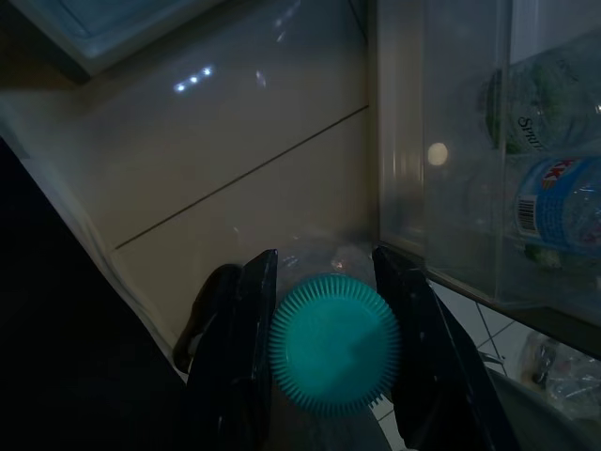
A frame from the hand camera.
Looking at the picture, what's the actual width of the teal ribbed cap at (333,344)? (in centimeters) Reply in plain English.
Measured across, the teal ribbed cap at (333,344) comes to 2.7 cm.

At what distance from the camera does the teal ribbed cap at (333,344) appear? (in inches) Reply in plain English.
The camera sees the teal ribbed cap at (333,344) at a depth of 3.1 in.

